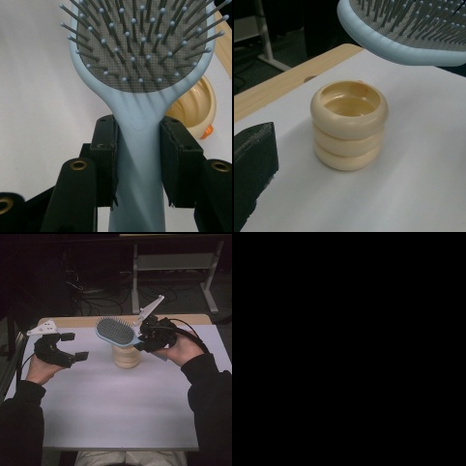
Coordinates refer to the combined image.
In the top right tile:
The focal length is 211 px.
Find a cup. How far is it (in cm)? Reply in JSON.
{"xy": [349, 125], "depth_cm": 24.3}
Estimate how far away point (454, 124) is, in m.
0.405
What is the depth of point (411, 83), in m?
0.498
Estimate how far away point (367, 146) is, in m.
0.275
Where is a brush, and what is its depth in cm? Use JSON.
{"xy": [417, 30], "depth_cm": 12.2}
